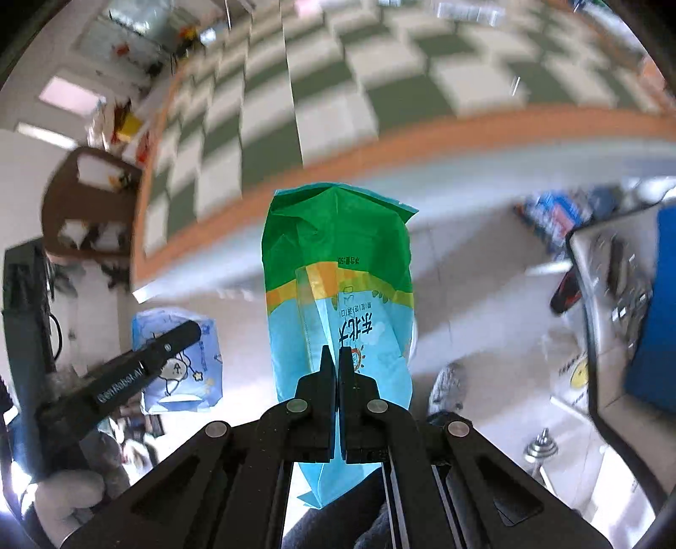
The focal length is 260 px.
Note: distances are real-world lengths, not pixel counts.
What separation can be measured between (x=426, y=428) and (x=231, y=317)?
1248 millimetres

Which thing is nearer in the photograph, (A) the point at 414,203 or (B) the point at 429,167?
(B) the point at 429,167

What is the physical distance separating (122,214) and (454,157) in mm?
2553

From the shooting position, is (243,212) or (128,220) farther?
(128,220)

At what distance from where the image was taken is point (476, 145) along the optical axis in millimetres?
167

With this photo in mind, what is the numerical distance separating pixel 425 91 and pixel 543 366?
934 millimetres

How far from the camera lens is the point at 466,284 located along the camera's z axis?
0.820 metres

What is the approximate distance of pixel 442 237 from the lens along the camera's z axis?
0.862m

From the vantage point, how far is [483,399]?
0.753 m

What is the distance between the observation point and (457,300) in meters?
0.828

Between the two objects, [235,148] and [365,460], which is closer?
[365,460]

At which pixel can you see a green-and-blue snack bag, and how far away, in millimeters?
[338, 287], 128 millimeters

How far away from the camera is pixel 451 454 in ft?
0.193

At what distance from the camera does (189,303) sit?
133.5 cm

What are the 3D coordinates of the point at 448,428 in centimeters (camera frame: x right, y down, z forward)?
(3.5, 4.5, 6.8)

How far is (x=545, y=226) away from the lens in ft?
1.997

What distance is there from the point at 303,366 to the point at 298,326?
21mm

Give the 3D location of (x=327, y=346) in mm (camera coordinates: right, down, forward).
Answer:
(-4, 28, 122)
